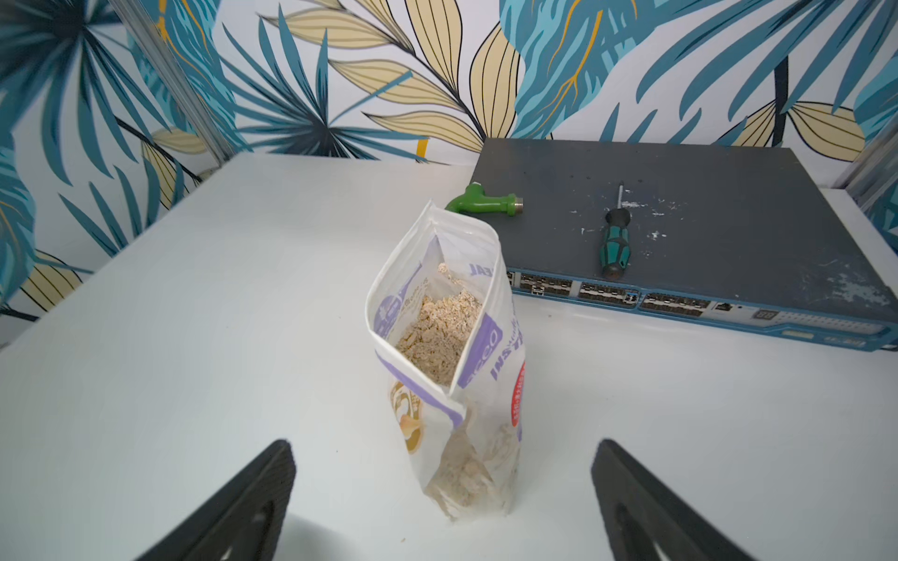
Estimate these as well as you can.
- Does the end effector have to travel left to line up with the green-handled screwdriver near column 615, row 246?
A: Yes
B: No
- B: No
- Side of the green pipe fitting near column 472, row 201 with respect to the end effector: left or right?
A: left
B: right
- B: right
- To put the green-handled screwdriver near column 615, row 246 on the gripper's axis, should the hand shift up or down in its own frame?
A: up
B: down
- B: down
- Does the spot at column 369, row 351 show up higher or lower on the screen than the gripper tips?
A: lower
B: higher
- B: higher
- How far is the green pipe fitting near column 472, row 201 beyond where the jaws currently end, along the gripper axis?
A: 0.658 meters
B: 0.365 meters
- B: 0.365 meters
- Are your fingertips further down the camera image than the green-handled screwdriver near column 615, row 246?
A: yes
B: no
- A: yes
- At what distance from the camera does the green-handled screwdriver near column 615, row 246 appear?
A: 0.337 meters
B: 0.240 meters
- A: 0.337 meters
